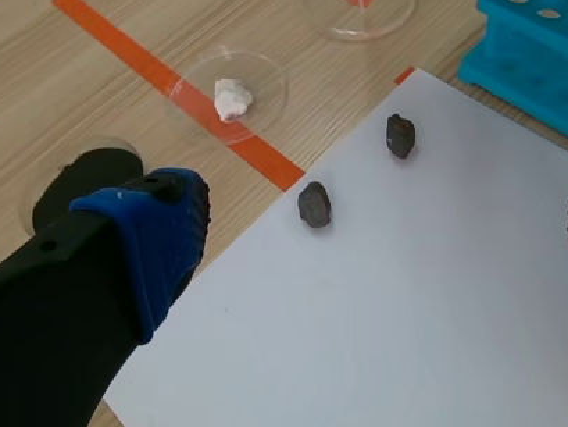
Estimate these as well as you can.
Query: closest to cam between the white sheet at 420,337 and the dish at 324,14?
Result: The white sheet.
Query: In this image, is pixel 207,20 over 60 cm away from the camera?
Result: No.
Query: Distance between the dish at 324,14 and pixel 106,57 please
Result: Around 18.5 cm.
Query: Could you check which is nearer to the camera, pixel 435,124 or pixel 546,417?
Result: Pixel 546,417.
Query: What distance separates pixel 553,246 from the camera?
Result: Around 30.5 cm.
